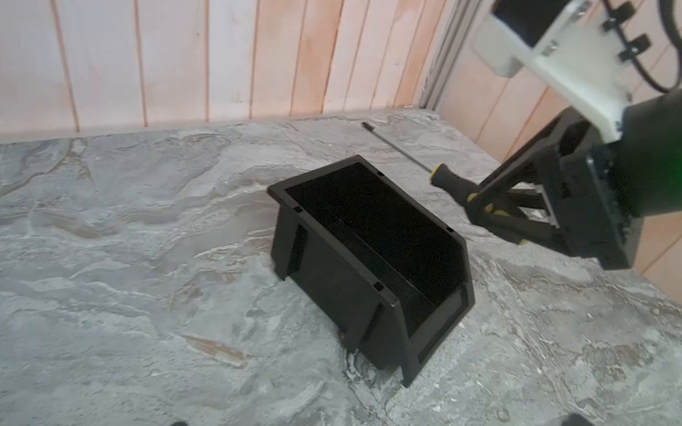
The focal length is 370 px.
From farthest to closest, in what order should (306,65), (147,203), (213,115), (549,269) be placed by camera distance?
(306,65), (213,115), (549,269), (147,203)

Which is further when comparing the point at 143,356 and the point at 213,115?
the point at 213,115

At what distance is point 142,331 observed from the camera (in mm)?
280

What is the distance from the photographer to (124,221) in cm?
34.8

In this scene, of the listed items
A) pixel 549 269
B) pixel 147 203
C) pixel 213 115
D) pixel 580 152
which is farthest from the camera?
pixel 213 115

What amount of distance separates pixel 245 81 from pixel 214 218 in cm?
23.2

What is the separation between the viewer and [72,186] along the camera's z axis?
36.2 centimetres

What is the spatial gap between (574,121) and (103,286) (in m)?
0.342

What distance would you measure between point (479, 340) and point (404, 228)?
128 millimetres

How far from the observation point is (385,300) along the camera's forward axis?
10.06 inches

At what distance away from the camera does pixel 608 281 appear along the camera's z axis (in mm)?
481

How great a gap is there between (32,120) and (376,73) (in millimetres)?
479

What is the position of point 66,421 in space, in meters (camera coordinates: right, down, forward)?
(-0.159, 0.115, 0.231)

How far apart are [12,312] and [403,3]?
24.12 inches

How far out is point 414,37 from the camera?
2.211 feet

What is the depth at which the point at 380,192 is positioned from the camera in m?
0.360

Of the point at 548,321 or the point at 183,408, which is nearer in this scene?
the point at 183,408

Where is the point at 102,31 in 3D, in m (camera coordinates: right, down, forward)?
(-0.239, -0.173, 0.409)

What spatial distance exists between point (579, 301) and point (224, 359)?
1.362ft

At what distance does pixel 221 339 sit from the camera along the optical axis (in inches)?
11.37

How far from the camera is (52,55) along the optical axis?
0.397 metres

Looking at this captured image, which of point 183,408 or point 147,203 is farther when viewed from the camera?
point 147,203

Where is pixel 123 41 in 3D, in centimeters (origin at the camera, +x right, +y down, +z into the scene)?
(-22.7, -17.0, 42.4)
